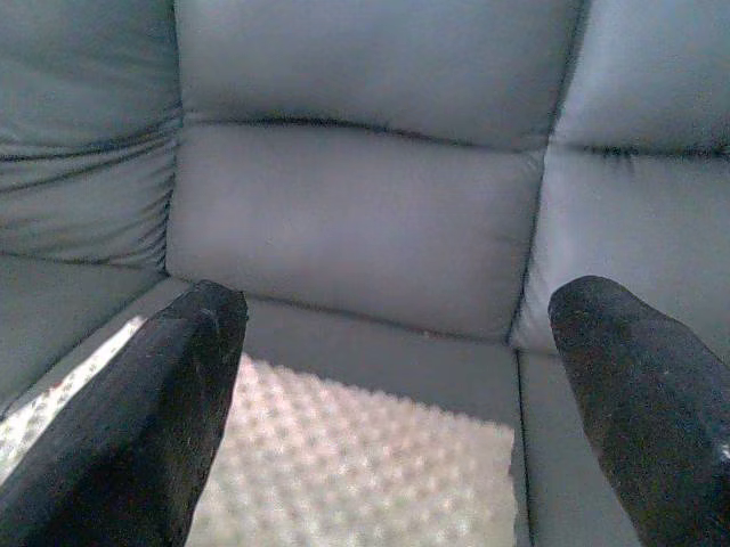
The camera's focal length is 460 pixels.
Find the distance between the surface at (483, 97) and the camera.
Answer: 23.2 inches
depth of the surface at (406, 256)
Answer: 25.0 inches
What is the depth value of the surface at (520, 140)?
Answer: 24.2 inches
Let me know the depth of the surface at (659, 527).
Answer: 2.6 inches
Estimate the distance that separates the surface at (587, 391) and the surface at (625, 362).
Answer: 0.6 inches
